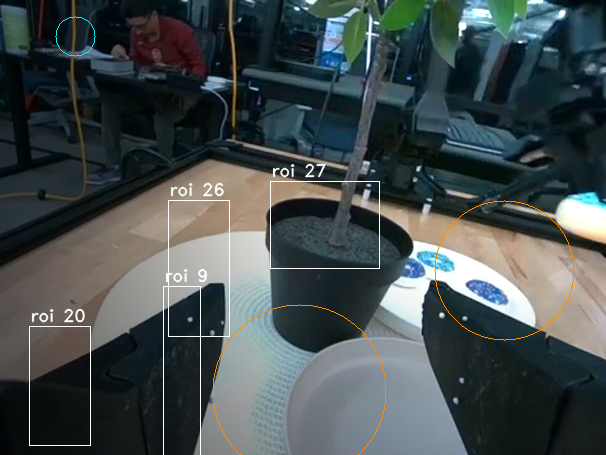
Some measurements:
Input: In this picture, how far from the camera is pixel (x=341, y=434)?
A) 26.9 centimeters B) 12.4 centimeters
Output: A
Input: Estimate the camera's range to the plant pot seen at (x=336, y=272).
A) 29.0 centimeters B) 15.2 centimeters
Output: A
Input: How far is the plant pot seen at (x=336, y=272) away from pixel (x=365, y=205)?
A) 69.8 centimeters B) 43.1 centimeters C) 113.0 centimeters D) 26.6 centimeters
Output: B
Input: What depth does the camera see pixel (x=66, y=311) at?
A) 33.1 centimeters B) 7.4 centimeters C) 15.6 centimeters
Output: A
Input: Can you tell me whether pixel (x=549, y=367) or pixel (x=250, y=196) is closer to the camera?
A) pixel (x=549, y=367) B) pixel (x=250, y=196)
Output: A
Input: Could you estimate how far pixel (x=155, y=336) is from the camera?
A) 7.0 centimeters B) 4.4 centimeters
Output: A
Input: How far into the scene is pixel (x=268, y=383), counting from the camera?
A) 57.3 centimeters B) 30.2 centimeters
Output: B
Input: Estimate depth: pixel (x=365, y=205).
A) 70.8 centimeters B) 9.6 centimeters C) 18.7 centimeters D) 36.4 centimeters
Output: A
